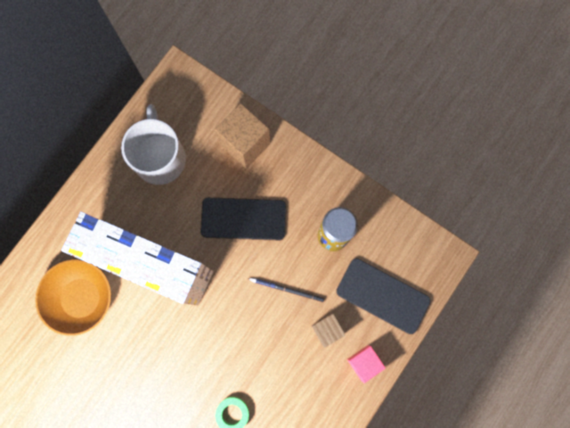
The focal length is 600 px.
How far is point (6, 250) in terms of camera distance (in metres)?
1.474

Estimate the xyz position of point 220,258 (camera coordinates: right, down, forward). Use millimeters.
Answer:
(-109, 74, 1015)

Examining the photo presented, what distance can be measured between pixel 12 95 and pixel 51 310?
0.423 m

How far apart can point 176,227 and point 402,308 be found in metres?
0.401

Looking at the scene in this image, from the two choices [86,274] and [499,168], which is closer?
[86,274]

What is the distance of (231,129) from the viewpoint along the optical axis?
960mm

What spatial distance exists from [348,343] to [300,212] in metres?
0.233

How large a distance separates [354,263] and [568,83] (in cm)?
111.5

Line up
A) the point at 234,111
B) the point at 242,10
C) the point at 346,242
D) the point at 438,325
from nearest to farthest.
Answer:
the point at 346,242 → the point at 234,111 → the point at 438,325 → the point at 242,10

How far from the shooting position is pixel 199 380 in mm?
981

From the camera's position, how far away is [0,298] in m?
1.002

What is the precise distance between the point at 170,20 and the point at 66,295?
3.412ft

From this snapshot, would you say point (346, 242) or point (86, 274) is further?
point (86, 274)

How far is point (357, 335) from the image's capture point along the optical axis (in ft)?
3.262

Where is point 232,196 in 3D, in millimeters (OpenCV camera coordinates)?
(-90, -30, 1033)

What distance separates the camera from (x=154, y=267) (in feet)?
2.812

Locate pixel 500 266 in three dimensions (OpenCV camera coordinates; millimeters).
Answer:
(590, 143, 1648)

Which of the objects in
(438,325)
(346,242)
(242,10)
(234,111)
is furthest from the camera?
(242,10)

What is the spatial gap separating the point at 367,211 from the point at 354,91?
30.96 inches

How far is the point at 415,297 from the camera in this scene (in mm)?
997

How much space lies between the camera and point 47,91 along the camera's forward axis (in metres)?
1.215

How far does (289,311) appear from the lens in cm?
100.0
